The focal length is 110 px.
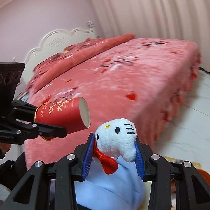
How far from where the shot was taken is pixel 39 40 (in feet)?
5.34

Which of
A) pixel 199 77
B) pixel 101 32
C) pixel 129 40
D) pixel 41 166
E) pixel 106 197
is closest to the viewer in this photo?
pixel 41 166

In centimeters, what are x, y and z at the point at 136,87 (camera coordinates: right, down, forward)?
(13.3, -7.3, 44.6)

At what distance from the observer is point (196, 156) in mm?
510

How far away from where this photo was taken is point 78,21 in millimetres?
1919

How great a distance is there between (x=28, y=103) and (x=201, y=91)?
57.21 inches

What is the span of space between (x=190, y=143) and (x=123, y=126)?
0.82m

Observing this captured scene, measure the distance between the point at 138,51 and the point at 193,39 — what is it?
104.7 cm

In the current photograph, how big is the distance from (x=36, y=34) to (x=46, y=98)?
1.85 meters

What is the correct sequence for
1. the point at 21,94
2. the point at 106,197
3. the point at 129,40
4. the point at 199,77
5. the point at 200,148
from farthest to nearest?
the point at 21,94 → the point at 129,40 → the point at 199,77 → the point at 200,148 → the point at 106,197

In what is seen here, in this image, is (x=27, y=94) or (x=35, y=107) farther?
(x=27, y=94)

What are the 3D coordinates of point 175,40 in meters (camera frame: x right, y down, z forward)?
(0.778, -0.740, 0.917)

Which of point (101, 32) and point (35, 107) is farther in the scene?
point (101, 32)

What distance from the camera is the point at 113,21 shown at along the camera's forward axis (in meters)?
1.83

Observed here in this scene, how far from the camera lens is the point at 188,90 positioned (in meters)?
0.77

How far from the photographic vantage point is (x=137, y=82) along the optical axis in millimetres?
471

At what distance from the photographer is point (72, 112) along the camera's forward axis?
157 mm

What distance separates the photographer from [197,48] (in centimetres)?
78.6

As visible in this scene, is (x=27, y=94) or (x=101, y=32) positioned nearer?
(x=27, y=94)

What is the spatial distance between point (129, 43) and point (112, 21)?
3.757 feet

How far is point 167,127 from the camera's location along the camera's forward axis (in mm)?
786

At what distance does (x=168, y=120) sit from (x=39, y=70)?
1.62 meters

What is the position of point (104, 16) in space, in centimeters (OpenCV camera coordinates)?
(-4.1, -197.1, 189.5)
